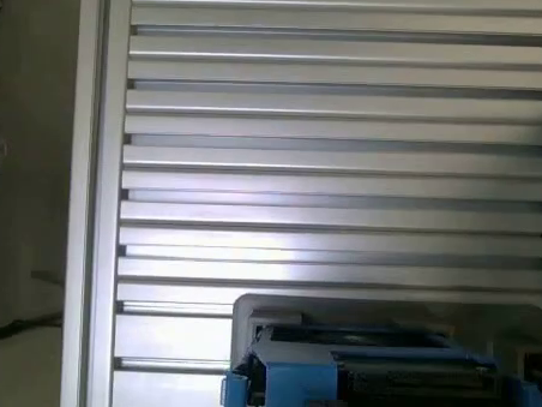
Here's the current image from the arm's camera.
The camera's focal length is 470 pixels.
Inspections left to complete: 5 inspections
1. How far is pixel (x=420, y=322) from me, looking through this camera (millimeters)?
around 317 mm
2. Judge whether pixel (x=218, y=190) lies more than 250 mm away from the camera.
yes
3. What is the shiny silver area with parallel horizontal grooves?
A slotted metal work surface
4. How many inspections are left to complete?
There are 5 inspections left to complete.
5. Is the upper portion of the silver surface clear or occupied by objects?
The upper portion of the silver surface is clear.
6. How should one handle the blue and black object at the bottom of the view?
Gently, by its blue outer parts
